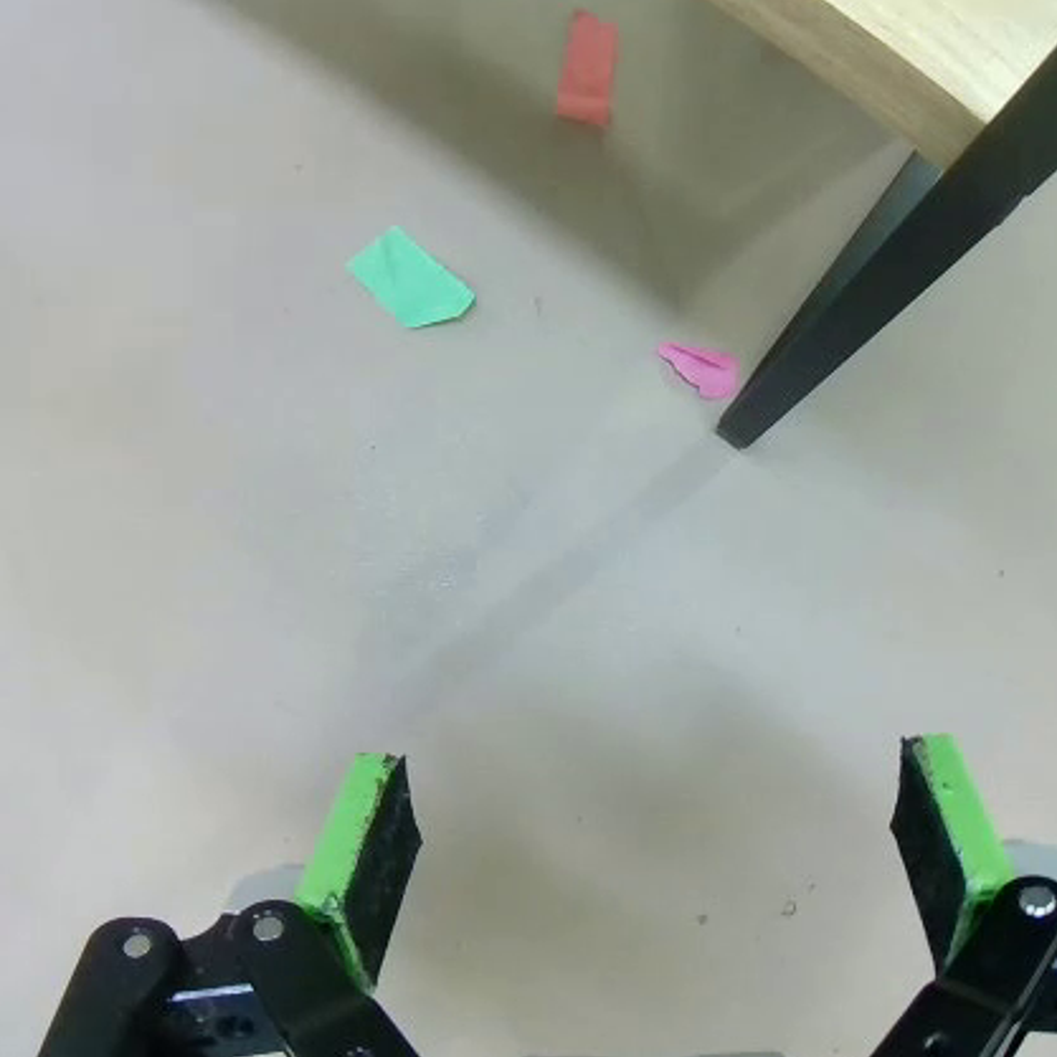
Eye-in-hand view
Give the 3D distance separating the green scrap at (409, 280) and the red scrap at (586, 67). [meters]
0.098 m.

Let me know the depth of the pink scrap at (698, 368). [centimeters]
27.1 cm.

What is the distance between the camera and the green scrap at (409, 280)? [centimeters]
26.7 cm.

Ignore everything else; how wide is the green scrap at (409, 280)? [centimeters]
2.2 cm.

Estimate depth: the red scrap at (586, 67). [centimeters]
28.7 cm.

